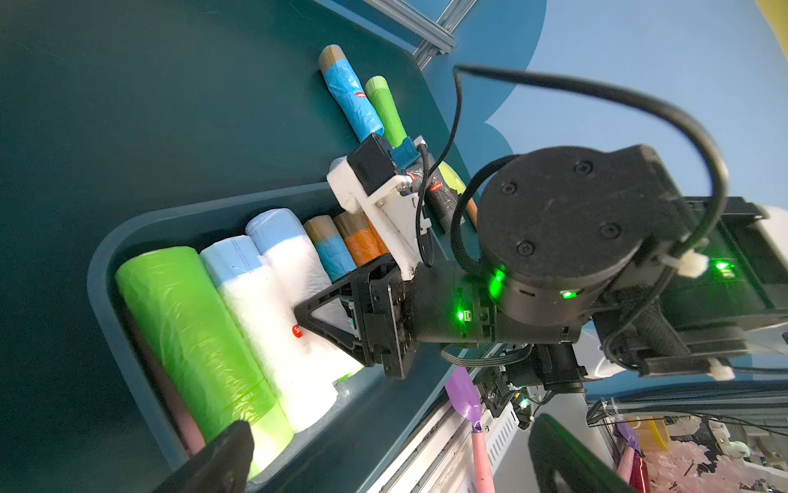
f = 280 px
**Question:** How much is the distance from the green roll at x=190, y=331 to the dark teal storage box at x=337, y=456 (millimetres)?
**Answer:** 173 mm.

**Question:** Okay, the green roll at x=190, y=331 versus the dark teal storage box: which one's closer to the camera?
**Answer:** The green roll.

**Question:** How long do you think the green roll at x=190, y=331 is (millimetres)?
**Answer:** 143 mm.

